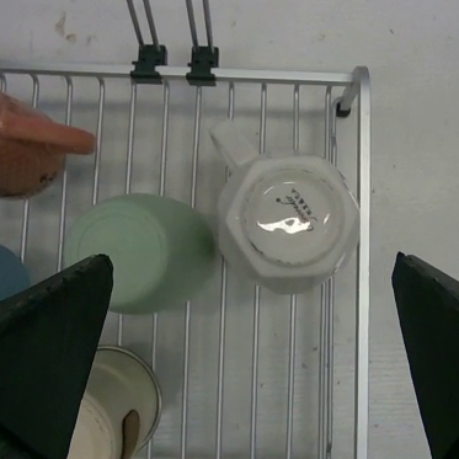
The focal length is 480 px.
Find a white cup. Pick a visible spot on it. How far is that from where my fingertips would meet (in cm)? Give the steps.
Where the fingertips would meet: at (248, 290), depth ≈ 14.8 cm
White cup: at (287, 207), depth ≈ 22.9 cm
Forward = object depth - fingertip depth = 22.9 - 14.8 = 8.1 cm
Right of the fingertips ≈ 1.4 cm
Down from the fingertips ≈ -2.6 cm
Straight-line distance = √(forward² + right² + down²) = √(8.1² + 1.4² + (-2.6)²) = 8.6 cm
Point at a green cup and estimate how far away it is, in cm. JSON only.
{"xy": [159, 243], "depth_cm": 23.2}
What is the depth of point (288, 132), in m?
0.394
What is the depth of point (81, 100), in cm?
39.1
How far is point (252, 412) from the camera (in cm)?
37.0
